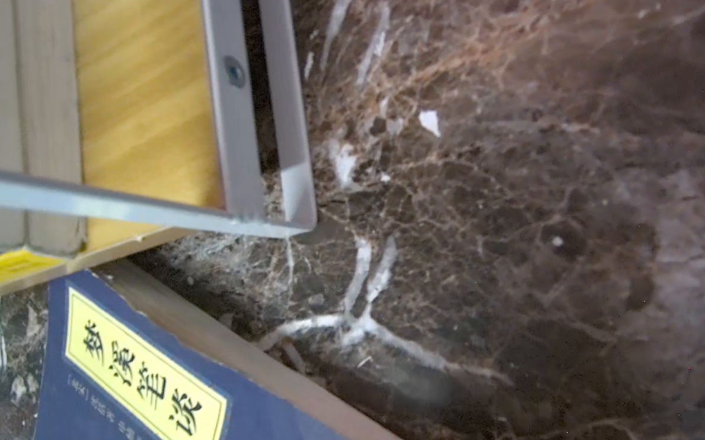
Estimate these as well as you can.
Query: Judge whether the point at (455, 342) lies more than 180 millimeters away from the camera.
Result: no
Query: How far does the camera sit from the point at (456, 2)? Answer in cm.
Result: 11.6 centimeters
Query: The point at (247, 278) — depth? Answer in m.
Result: 0.150 meters
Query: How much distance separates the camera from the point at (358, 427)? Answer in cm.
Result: 11.2 centimeters
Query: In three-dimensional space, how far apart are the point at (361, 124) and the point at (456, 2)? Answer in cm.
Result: 4.2 centimeters
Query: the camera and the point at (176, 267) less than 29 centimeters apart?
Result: yes
